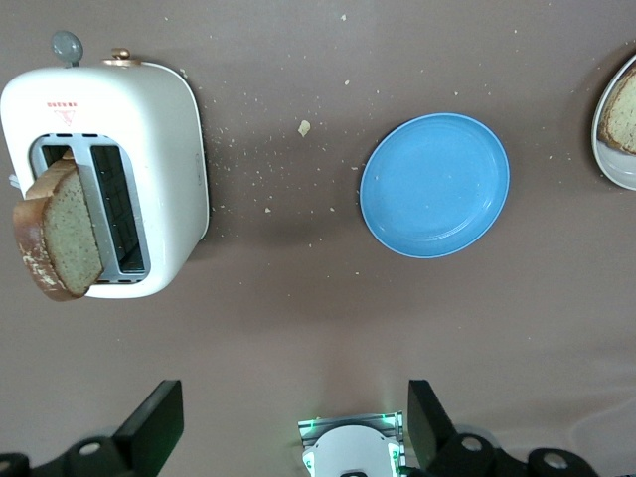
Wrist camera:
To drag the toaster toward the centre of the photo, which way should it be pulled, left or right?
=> Right
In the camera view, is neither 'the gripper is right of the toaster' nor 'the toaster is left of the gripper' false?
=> Yes
